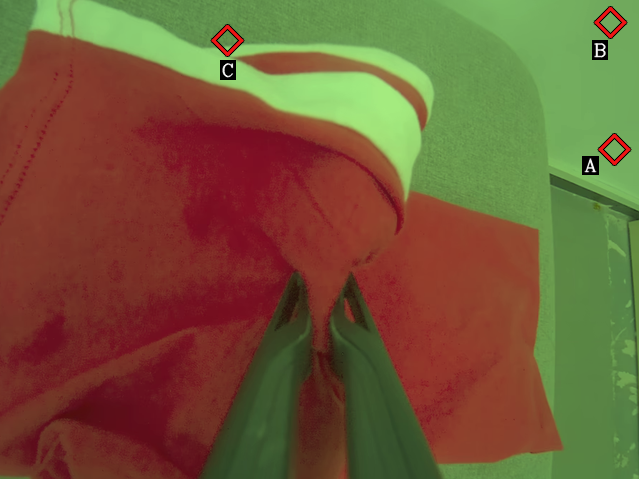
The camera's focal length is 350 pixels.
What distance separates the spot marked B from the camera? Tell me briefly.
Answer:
It's about 439 mm away.
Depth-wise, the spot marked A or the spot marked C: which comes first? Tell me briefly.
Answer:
The spot marked C is nearer.
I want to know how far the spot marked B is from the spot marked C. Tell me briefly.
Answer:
approx 517 mm
